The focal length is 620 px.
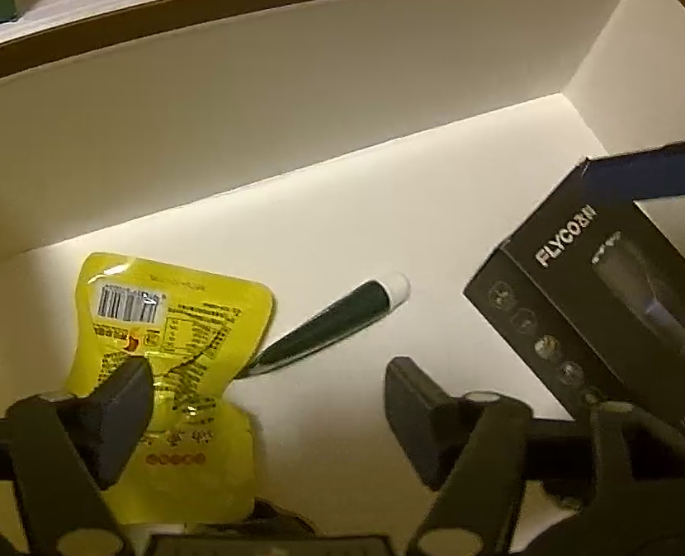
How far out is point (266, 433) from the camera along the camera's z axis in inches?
9.11

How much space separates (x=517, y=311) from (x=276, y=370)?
4.02 inches

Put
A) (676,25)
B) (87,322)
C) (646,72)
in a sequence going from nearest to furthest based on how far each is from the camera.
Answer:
(87,322), (676,25), (646,72)

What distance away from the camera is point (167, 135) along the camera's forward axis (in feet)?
0.710

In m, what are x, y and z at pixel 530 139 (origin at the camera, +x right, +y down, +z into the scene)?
(0.106, -0.075, 0.326)

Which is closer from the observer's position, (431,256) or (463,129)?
(431,256)

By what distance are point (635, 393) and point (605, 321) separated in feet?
0.104

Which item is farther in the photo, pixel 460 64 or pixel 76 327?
pixel 460 64

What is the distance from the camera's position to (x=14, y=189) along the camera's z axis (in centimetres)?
20.0

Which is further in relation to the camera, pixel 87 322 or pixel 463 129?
pixel 463 129

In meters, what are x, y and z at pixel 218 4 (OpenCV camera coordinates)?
(-0.037, -0.085, 0.175)

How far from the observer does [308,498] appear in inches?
8.81

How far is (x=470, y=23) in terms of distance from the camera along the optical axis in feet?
0.794

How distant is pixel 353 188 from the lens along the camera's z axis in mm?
288

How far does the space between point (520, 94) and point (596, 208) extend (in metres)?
0.099

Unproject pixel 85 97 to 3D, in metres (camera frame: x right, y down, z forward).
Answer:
(-0.082, -0.057, 0.179)

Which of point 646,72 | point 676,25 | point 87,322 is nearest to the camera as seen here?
point 87,322

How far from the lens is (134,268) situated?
0.769 ft

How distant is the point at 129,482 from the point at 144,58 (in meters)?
0.140

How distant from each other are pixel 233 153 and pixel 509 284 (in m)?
0.125

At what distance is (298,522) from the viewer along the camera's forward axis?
19.9 cm

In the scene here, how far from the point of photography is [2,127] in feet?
0.560
